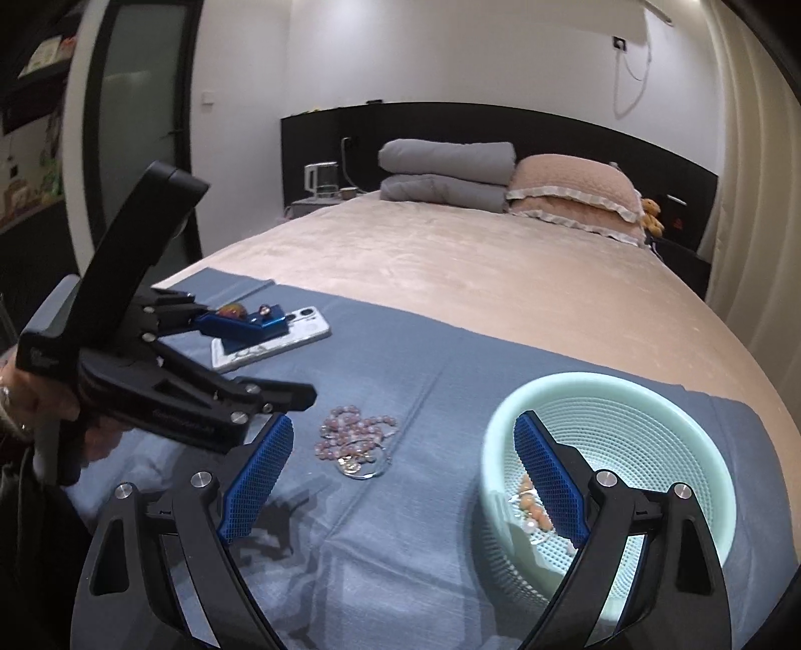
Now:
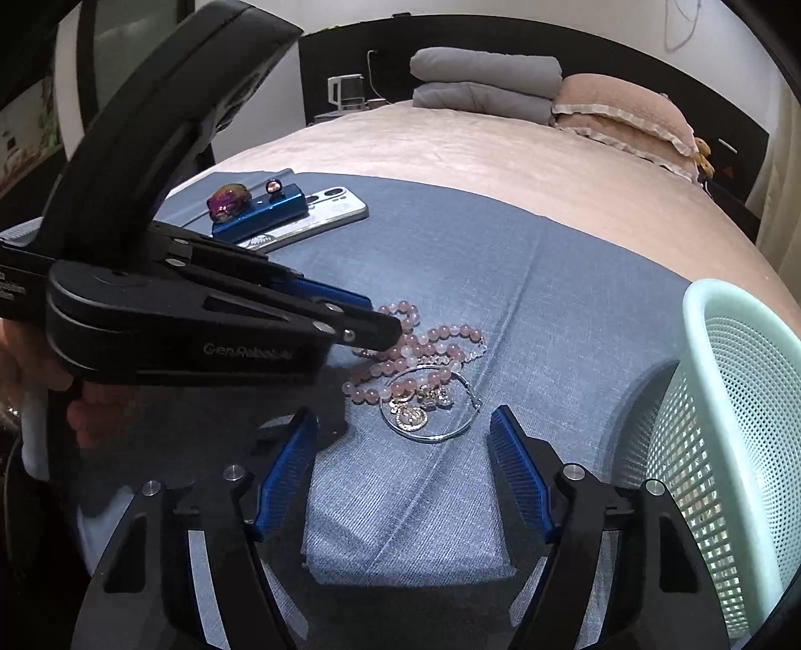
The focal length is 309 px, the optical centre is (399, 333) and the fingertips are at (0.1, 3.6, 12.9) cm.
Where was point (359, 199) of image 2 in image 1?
[325, 319]
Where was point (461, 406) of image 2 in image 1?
[380, 461]
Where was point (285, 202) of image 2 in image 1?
[273, 323]
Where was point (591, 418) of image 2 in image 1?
[466, 469]
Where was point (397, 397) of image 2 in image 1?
[344, 456]
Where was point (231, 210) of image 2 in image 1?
[234, 324]
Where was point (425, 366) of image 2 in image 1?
[361, 439]
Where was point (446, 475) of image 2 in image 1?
[369, 496]
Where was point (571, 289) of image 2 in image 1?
[468, 386]
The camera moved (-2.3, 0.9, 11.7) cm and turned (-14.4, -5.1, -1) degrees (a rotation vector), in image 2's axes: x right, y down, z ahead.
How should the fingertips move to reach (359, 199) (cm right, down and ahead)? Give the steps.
In image 1: (325, 319)
Lens distortion: too large to triangulate
Depth: about 27.2 cm
Right of the camera: about -3.7 cm
Down from the camera: about -12.7 cm
Offset = (right, down, depth) - fingertips = (-3.7, -12.7, 27.2) - (0.1, 3.6, 12.9) = (-3.8, -16.3, 14.3) cm
Would the fingertips close on that exact spot? no
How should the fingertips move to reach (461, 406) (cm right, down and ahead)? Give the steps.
In image 1: (380, 461)
Lens distortion: too large to triangulate
Depth: about 13.5 cm
Right of the camera = (x - centre x) * depth / focal length = (461 - 399) * 13.5 / 309 = 2.7 cm
Down from the camera = (y - centre y) * depth / focal length = (406 - 333) * 13.5 / 309 = 3.2 cm
Offset = (right, down, depth) - fingertips = (2.7, 3.2, 13.5) - (0.1, 3.6, 12.9) = (2.6, -0.4, 0.6) cm
Would the fingertips close on that exact spot? maybe
